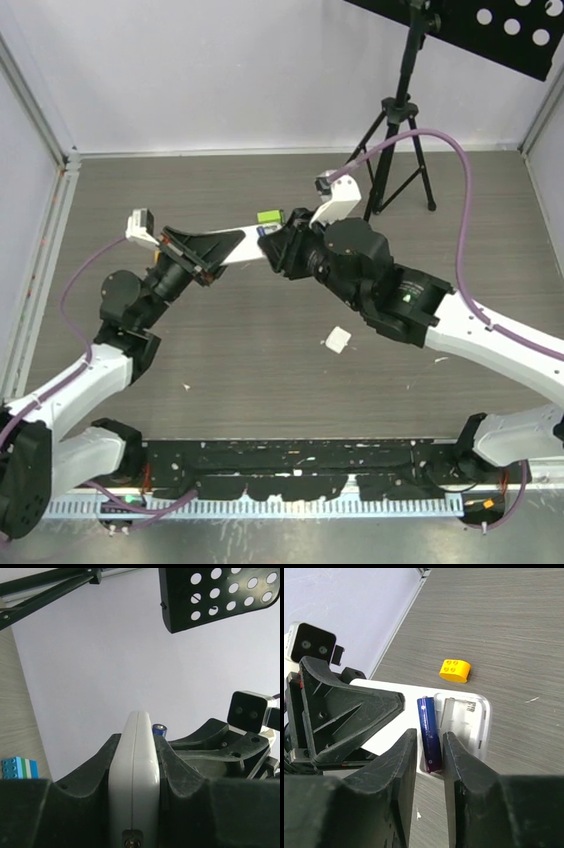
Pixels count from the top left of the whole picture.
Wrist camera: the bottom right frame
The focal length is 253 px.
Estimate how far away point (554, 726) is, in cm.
40.3
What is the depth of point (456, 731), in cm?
14.4
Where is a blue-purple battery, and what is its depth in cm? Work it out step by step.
Pixel: (428, 731)
Opposite edges: (424, 697), (435, 771)
Size in pixels = sqrt((435 - 424)**2 + (771 - 697)**2) = 75 px
Physical size ~ 4.2 cm
Distance = focal length * physical size / size in pixels = 253 * 4.2 / 75 = 14.2 cm
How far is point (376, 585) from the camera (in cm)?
71.6
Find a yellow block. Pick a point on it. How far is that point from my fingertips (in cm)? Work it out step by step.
Where the fingertips would meet: pixel (428, 737), depth ~ 14.9 cm
Yellow block: pixel (454, 670), depth ~ 50.2 cm
Ahead = object depth - fingertip depth = 50.2 - 14.9 = 35.3 cm
Right of the fingertips ~ 4.3 cm
Down from the fingertips ~ -9.3 cm
Total distance = sqrt(ahead**2 + right**2 + down**2) = sqrt(35.3**2 + 4.3**2 + (-9.3)**2) = 36.8 cm
